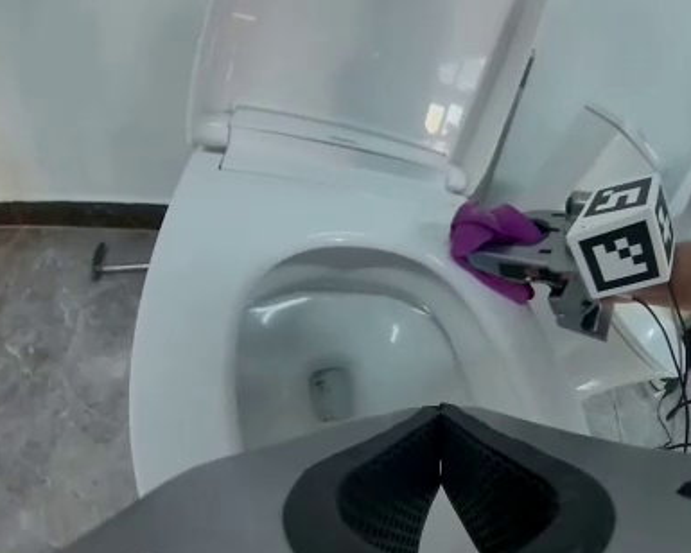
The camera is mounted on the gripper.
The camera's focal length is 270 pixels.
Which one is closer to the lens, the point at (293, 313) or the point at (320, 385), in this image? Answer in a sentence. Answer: Weighing the point at (293, 313) against the point at (320, 385) for camera distance, the nearer is the point at (293, 313).
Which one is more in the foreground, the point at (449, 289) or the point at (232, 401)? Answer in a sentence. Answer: Of the point at (449, 289) and the point at (232, 401), the shallower in depth is the point at (232, 401).
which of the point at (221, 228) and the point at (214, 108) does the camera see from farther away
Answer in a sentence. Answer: Of the pair the point at (221, 228) and the point at (214, 108), the one farther out is the point at (214, 108).
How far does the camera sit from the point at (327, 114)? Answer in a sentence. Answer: From the viewpoint of this photo, the point at (327, 114) is 34.6 centimeters away.
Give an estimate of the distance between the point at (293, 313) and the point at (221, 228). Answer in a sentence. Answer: Taking depth into account, the point at (293, 313) and the point at (221, 228) are 18.6 centimeters apart.
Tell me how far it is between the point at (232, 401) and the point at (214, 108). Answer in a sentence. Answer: In the real scene, the point at (232, 401) and the point at (214, 108) are separated by 31.9 centimeters, point to point.
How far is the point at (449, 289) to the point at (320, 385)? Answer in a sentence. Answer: The vector from the point at (449, 289) to the point at (320, 385) has a length of 30.5 centimeters.
